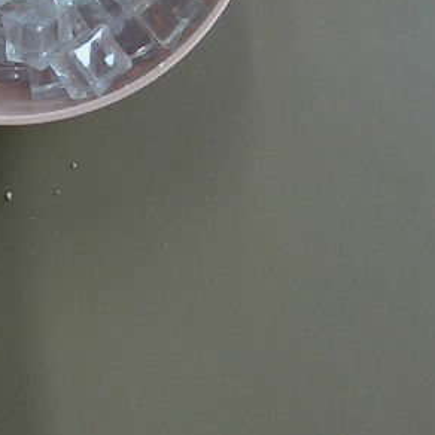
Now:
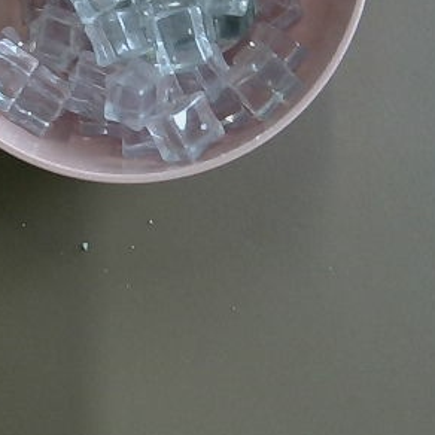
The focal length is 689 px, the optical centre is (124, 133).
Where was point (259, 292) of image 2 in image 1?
[189, 227]
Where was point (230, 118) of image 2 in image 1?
[141, 51]
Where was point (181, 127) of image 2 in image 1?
[84, 62]
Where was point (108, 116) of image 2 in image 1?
[11, 58]
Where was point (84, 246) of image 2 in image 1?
[7, 195]
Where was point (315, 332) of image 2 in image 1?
[247, 261]
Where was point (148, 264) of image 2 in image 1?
[75, 209]
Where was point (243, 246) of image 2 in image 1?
[170, 182]
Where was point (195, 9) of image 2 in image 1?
out of view
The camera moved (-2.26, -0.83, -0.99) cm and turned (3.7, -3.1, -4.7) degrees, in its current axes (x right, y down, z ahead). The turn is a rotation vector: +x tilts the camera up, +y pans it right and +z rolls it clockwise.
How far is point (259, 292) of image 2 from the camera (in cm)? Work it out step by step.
In image 1: (189, 227)
Lens distortion: small
With the camera's turn undone = (189, 227) rotated by (-3.7, 3.1, 4.7) degrees = (218, 280)
Disparity in x = 218 - 259 = -41 px
Pixels from centre = 218 - 124 = 94 px
Depth = (focal length * move right - pixels from centre * move ahead) / disparity = (689 * (-2.26) - 94 * (-0.99)) / (-41) = (-1557.14 - (-93.06)) / (-41) = -1464.08 / (-41) = 35.7 cm
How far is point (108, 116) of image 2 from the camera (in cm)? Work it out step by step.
In image 1: (11, 58)
Lens distortion: small
With the camera's turn undone = (11, 58) rotated by (-3.7, 3.1, 4.7) degrees = (54, 96)
Disparity in x = 54 - 108 = -54 px
Pixels from centre = 54 - 124 = -70 px
Depth = (focal length * move right - pixels from centre * move ahead) / disparity = (689 * (-2.26) - (-70) * (-0.99)) / (-54) = (-1557.14 - 69.3) / (-54) = -1626.44 / (-54) = 30.1 cm
